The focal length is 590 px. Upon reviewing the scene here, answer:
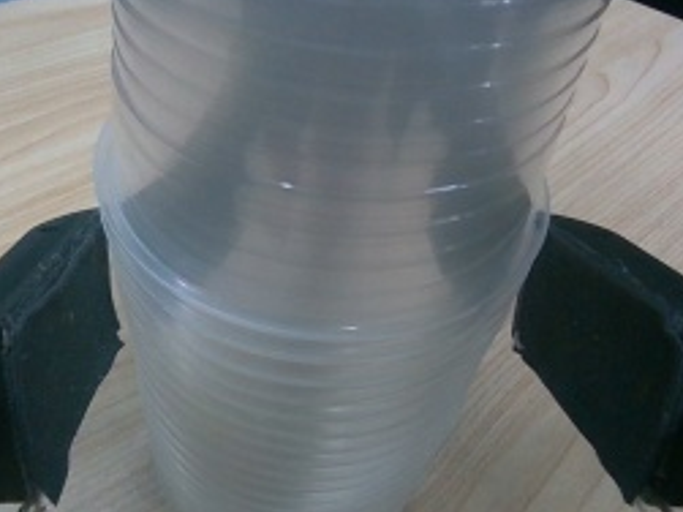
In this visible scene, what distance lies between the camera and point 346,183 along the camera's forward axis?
0.07 metres

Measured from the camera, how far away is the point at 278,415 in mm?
86

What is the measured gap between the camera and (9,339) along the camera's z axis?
0.06 m

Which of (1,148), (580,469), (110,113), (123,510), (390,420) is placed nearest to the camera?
(390,420)

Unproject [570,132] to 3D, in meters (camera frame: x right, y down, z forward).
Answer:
(0.105, -0.058, 0.287)

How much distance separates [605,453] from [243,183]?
62 millimetres

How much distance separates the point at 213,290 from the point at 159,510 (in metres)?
0.10

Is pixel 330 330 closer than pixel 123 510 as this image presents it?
Yes

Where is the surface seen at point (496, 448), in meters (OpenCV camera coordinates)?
(0.042, 0.053, 0.174)

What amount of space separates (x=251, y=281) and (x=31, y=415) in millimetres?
31

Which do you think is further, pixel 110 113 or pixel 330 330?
pixel 110 113

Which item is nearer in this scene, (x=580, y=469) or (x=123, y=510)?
(x=123, y=510)

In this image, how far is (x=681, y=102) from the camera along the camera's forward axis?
1.051 feet

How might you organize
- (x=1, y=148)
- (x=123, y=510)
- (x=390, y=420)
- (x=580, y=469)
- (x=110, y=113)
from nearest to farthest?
1. (x=390, y=420)
2. (x=123, y=510)
3. (x=580, y=469)
4. (x=1, y=148)
5. (x=110, y=113)

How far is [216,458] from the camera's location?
0.321 feet

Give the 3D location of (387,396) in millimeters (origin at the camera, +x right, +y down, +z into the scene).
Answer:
(6, 20, 89)

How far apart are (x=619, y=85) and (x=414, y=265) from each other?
0.966ft

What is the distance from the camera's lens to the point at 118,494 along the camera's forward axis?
0.487 ft

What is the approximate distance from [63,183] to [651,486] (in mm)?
212

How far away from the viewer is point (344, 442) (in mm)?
92

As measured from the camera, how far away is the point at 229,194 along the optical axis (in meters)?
0.07

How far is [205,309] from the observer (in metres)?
0.08

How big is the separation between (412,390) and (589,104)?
0.26 metres
